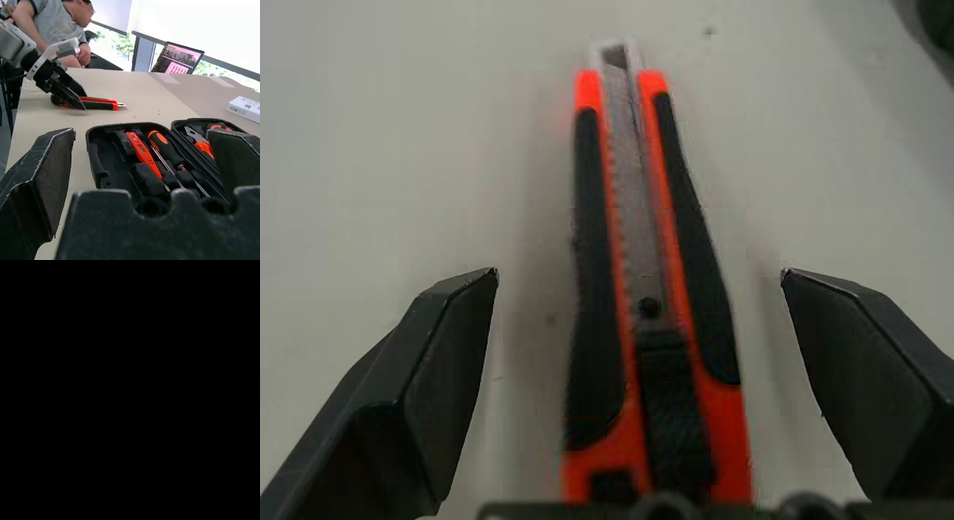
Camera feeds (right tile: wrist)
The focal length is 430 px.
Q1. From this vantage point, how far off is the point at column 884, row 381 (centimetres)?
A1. 6.6 cm

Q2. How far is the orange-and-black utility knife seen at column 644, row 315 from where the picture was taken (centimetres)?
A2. 8.7 cm

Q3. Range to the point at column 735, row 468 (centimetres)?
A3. 7.1 cm

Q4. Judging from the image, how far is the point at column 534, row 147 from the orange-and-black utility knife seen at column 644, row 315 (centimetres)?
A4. 6.5 cm

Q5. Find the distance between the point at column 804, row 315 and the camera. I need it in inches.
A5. 3.6 in

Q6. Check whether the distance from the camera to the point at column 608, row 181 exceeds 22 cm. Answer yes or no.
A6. No

